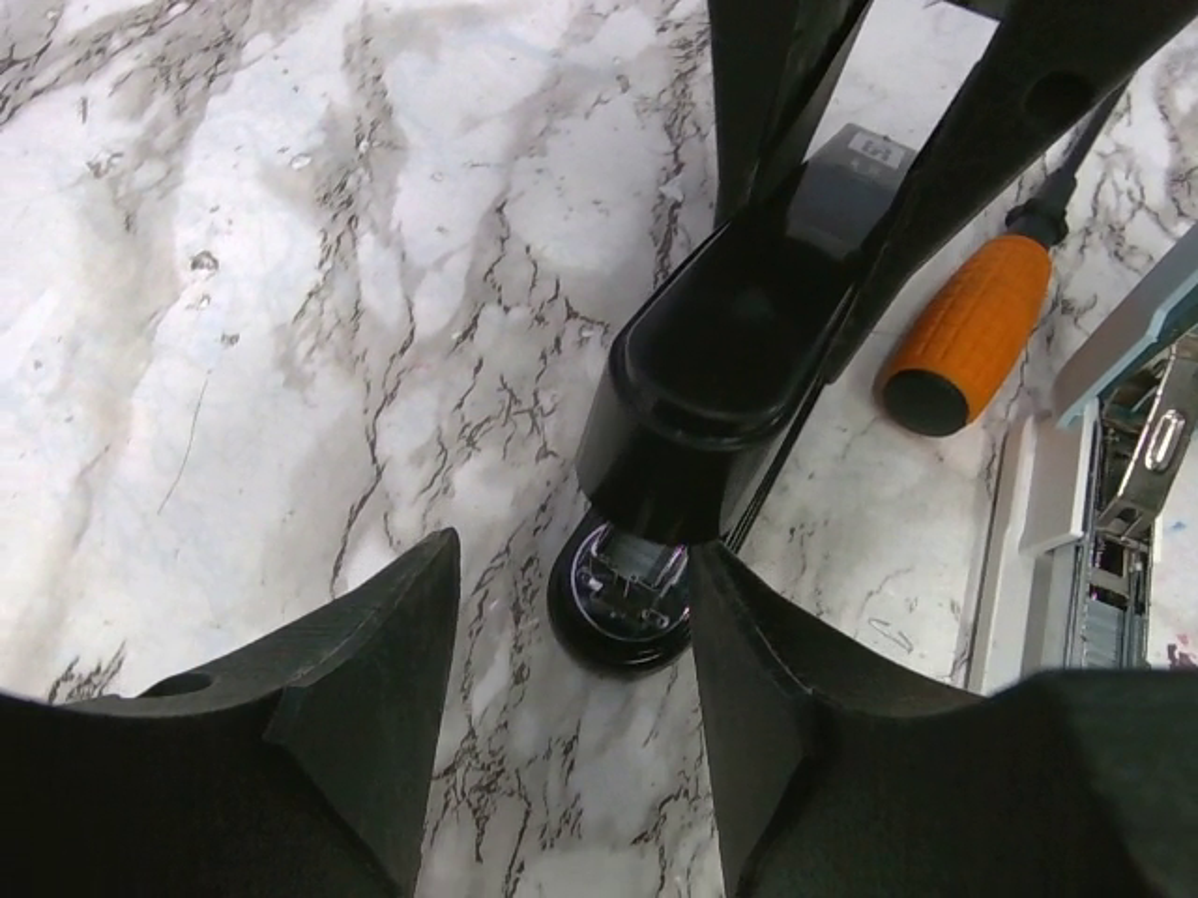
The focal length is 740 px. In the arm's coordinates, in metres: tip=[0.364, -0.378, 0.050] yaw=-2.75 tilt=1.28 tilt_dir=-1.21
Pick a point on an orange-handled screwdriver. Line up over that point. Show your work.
Orange-handled screwdriver: at (959, 354)
Spot straight below the gripper: (572, 550)
Offset right in the image ≈ 0.094 m
Offset up in the image ≈ 0.051 m
Image right, in the arm's axes = (cos(yaw), sin(yaw)) = (cos(-2.75), sin(-2.75)) = (-0.924, -0.382)
Image up, in the arm's axes = (-sin(yaw), cos(yaw)) = (0.382, -0.924)
Move = offset right * image right + offset up * image up = 0.094 * (-0.924, -0.382) + 0.051 * (0.382, -0.924) = (-0.067, -0.083) m
Target = tip + move = (0.364, -0.378) + (-0.067, -0.083) = (0.297, -0.461) m
Distance to move = sqrt((-0.067)^2 + (-0.083)^2) = 0.107 m
Lined up to begin with (within 0.02 m)? 0.107 >= 0.02, so no
